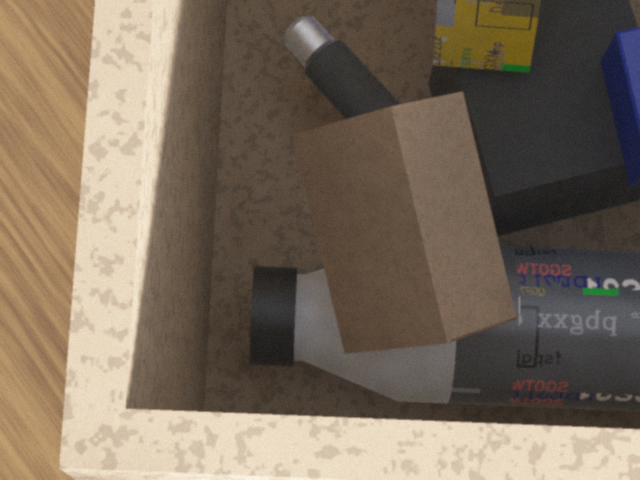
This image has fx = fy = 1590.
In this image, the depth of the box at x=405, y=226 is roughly 41.1 cm.
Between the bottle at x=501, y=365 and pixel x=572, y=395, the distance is 2.5 cm.
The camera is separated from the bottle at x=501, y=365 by 46.0 cm.
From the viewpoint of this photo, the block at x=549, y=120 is 46.5 cm away.
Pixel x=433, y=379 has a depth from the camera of 46.4 cm.
